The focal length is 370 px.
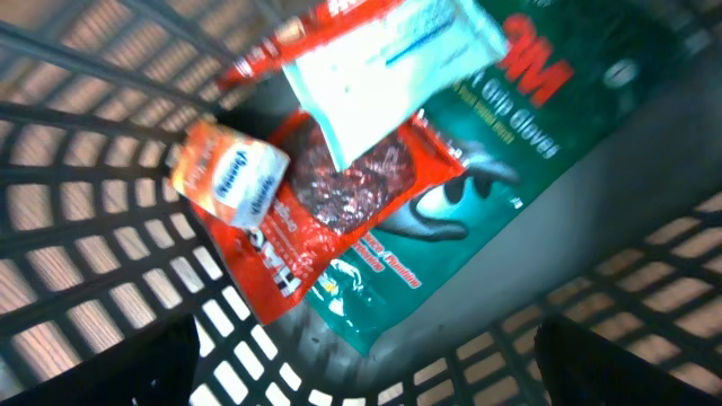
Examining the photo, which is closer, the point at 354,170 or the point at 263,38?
the point at 263,38

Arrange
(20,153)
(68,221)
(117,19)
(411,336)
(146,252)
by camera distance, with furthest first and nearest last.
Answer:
1. (411,336)
2. (146,252)
3. (68,221)
4. (20,153)
5. (117,19)

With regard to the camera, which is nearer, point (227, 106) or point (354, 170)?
point (354, 170)

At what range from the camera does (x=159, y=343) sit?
0.08 meters

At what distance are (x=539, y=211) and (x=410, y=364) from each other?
0.15 m

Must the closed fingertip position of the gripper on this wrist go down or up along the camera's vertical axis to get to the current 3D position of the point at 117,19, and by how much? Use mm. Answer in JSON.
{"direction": "up", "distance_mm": 106}

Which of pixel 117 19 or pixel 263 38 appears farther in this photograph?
pixel 263 38

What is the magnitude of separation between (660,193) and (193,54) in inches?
11.69

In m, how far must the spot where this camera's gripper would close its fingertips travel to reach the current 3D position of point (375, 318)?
0.18

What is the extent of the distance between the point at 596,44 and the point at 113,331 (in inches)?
12.82

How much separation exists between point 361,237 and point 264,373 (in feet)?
0.39

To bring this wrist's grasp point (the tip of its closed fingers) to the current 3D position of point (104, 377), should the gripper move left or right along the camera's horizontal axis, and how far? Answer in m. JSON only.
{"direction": "left", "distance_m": 0.045}

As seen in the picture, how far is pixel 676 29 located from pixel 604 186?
0.343ft

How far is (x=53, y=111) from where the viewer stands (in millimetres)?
164

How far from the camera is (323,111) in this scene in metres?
0.21

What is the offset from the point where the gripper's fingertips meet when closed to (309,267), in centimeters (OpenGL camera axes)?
(-3.5, -0.8, -14.5)

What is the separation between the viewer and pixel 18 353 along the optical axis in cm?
14.9

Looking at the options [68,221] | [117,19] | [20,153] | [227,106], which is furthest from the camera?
[227,106]

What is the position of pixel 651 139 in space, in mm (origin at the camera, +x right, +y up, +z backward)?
(188, 42, -237)

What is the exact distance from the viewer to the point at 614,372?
0.212ft

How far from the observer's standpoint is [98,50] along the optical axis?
0.494ft

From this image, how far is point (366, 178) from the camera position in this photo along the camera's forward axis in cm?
23.1

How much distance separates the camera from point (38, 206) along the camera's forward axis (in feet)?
0.58

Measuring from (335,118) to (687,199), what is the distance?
0.755 feet

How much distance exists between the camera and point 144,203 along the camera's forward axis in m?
0.24

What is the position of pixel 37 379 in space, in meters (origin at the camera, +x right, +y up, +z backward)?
(-0.134, -0.073, -0.150)

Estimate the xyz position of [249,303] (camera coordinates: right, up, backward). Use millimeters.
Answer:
(-75, -66, -241)
